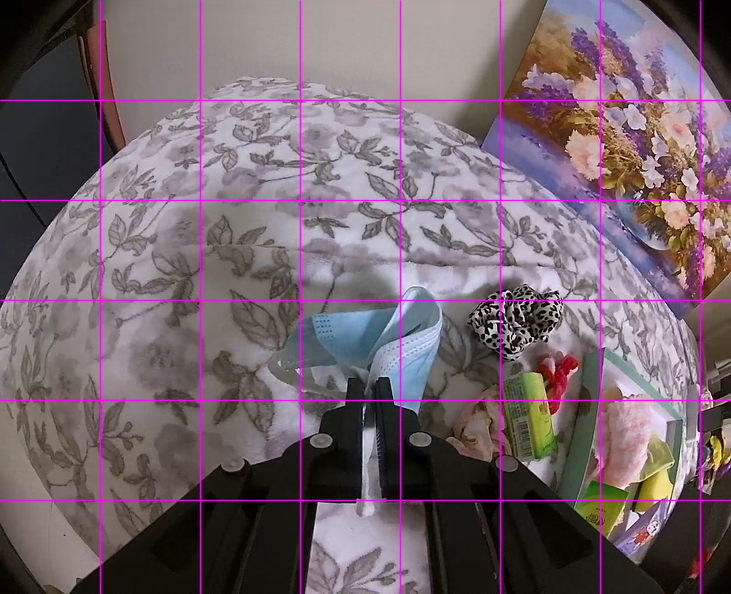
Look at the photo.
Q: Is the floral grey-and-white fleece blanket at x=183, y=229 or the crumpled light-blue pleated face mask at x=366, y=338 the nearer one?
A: the crumpled light-blue pleated face mask
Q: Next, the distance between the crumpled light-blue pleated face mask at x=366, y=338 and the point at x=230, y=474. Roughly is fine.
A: 8 cm
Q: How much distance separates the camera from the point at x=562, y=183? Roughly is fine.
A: 33 cm
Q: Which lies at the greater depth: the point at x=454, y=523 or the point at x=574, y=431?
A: the point at x=574, y=431
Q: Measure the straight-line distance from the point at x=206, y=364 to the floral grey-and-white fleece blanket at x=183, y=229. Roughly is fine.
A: 14 cm
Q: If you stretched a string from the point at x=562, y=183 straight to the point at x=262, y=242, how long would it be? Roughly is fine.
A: 44 cm
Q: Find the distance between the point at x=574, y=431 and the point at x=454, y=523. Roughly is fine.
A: 24 cm
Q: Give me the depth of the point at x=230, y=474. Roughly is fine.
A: 6 cm
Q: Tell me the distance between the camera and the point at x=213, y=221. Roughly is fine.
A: 22 cm
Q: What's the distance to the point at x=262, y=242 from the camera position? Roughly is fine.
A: 22 cm
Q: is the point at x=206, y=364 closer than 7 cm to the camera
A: no
